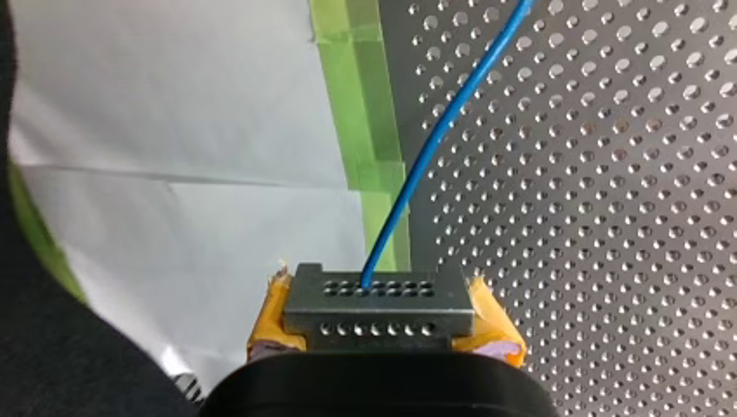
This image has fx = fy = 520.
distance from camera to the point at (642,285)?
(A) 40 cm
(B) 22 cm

A

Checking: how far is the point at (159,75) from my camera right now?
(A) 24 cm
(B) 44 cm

B

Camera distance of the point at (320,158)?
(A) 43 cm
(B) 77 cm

A

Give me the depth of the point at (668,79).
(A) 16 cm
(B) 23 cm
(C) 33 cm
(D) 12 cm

C

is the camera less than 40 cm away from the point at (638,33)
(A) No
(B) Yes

B

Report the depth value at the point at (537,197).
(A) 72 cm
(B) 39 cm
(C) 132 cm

B

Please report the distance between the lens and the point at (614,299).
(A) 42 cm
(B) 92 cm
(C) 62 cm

A

